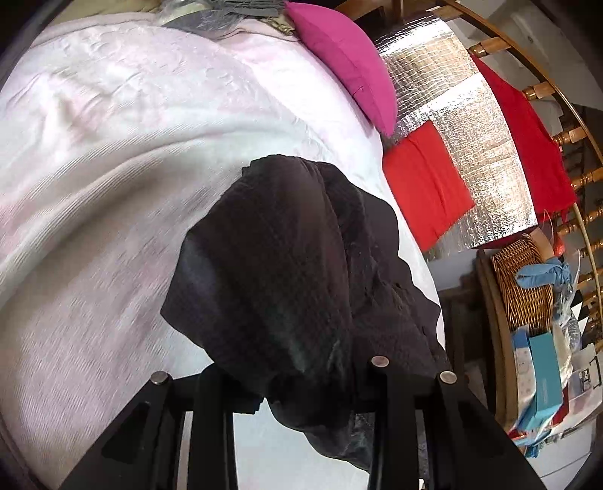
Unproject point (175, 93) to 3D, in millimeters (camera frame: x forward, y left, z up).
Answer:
(170, 131, 174)

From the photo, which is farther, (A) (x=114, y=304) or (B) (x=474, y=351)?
(B) (x=474, y=351)

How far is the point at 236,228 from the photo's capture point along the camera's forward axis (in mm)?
79

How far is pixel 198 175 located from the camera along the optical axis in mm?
167

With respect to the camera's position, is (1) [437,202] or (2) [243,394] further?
(1) [437,202]

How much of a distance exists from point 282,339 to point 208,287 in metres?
0.030

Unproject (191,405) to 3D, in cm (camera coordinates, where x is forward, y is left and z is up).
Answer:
(6.4, 3.9, -5.2)

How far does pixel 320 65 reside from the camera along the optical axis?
381 mm

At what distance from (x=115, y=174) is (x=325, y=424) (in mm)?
181

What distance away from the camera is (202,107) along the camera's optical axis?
0.627ft

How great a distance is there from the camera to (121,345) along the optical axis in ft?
0.303

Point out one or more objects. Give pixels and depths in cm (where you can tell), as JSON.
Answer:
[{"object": "pink cushion", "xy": [346, 56]}, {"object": "red cushion", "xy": [426, 188], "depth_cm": 70.3}, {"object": "silver foil panel", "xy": [471, 124], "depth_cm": 60.3}, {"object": "wicker basket", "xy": [523, 307]}, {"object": "pale pink bed cover", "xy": [113, 150]}, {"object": "large black garment", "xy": [286, 264]}]

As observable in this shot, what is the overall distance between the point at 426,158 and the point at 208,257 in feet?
2.866

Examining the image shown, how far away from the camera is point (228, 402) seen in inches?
2.61

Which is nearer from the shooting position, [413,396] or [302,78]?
[413,396]

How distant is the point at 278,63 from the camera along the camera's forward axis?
0.353 m

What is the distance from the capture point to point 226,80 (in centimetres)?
24.8

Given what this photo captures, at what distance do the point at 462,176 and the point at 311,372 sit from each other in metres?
1.022
